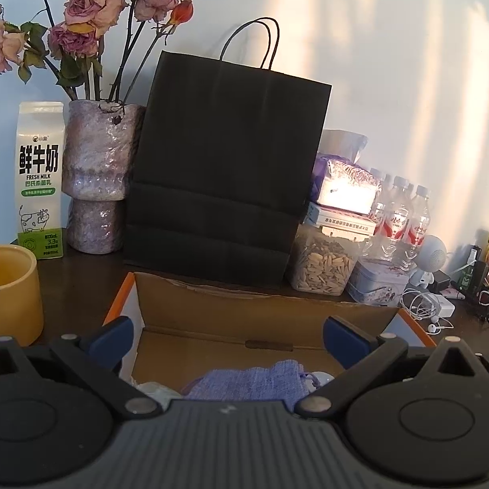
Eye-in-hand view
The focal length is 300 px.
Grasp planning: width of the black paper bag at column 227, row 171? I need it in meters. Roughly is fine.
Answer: 0.26 meters
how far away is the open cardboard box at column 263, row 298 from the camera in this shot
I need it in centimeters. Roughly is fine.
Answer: 31 centimeters
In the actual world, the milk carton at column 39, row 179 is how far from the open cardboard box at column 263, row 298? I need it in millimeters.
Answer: 339 millimeters
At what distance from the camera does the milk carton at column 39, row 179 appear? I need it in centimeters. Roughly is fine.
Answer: 35 centimeters
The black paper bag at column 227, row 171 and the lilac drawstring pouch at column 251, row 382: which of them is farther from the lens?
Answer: The black paper bag
